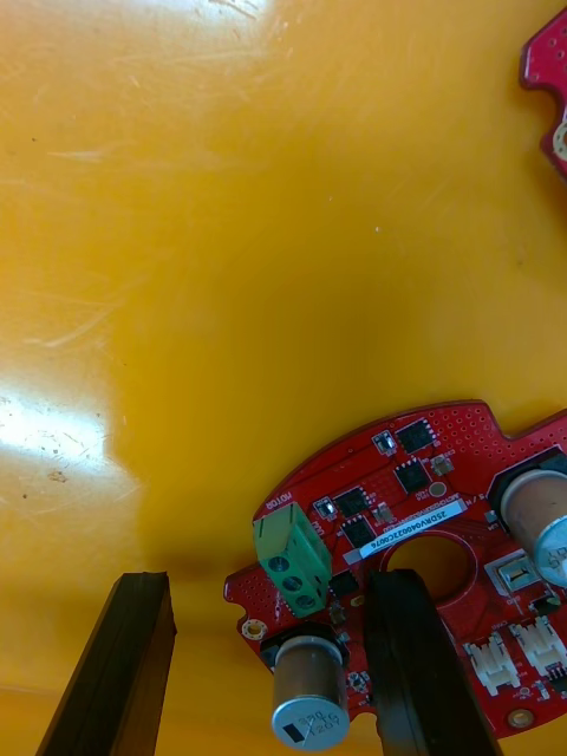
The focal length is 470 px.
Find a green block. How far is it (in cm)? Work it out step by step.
Pixel: (291, 559)
Opposite edges: (268, 516), (325, 607)
Apparent size = √((325 − 268)² + (607 − 516)²) = 107 px
True size ≈ 2.2 cm
Depth = focal length × true size / apparent size = 470 × 2.2 / 107 = 9.7 cm
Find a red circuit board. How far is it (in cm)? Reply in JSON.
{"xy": [402, 519], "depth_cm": 9.8}
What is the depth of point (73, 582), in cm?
11.1
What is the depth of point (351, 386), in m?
0.09
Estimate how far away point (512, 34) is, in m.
0.07
